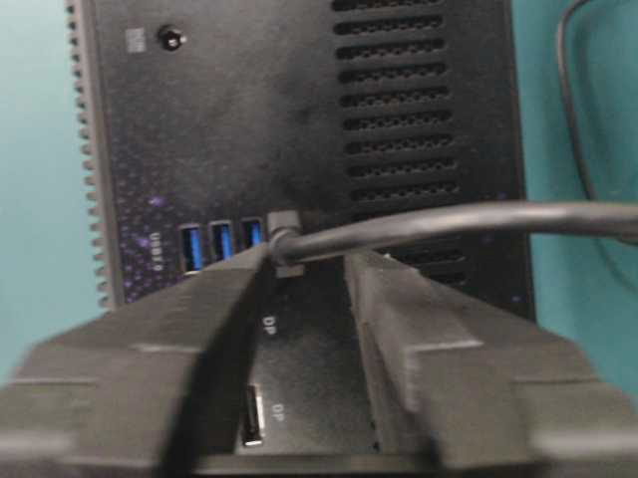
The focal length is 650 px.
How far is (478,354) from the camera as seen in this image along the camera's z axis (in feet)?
0.288

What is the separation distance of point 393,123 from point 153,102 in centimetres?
5.9

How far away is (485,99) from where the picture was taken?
0.534 ft

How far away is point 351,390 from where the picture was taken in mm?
166

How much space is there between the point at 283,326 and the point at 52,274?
0.185 meters

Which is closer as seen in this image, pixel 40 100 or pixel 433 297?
pixel 433 297

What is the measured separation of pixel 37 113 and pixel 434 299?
9.75 inches

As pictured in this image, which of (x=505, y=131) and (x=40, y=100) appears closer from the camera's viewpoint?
(x=505, y=131)

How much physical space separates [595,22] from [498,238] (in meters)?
0.242

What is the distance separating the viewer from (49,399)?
0.254ft

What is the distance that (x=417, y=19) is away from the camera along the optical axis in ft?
0.524

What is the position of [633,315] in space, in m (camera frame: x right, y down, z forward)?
(0.173, 0.036, 0.351)

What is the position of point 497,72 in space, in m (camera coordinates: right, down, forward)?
(0.046, -0.044, 0.163)

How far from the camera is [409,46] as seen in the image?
0.160 metres

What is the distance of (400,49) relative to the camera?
0.160 m

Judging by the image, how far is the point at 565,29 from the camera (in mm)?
345

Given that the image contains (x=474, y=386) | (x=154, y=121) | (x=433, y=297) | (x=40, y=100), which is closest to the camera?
(x=474, y=386)

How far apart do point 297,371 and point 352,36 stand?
0.085 meters

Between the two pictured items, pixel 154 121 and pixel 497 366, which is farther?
pixel 154 121

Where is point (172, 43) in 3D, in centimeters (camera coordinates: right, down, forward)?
(-3.4, -4.9, 15.6)

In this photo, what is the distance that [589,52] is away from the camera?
349mm

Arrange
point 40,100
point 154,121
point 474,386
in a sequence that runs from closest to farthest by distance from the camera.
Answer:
point 474,386 → point 154,121 → point 40,100
